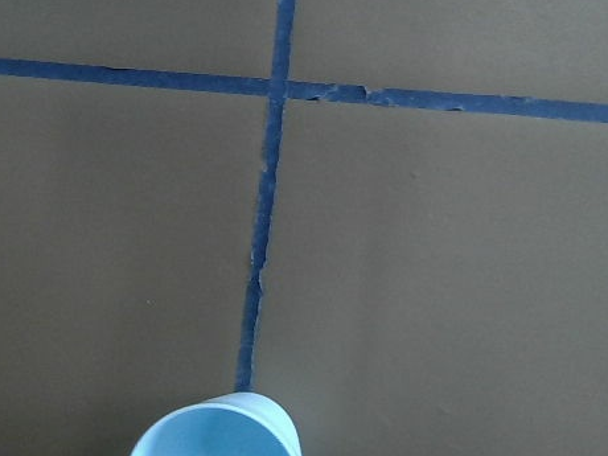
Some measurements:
Input: distance from camera to the spot at x=397, y=440?
(A) 275.6 centimetres (B) 65.8 centimetres (C) 32.1 centimetres (D) 134.6 centimetres
Output: C
Input: Estimate the camera's range to the spot at x=530, y=32.
(A) 33.3 centimetres (B) 19.3 centimetres
Output: A
Input: Work out how far the spot at x=124, y=233 is from the camera's viewpoint.
(A) 15.6 centimetres (B) 34.2 centimetres (C) 74.8 centimetres
Output: B
Input: Range to the spot at x=23, y=38?
(A) 17.8 centimetres (B) 35.6 centimetres
Output: B
Input: How far does the camera sit from the spot at x=230, y=73?
(A) 34.4 centimetres (B) 23.0 centimetres
Output: A
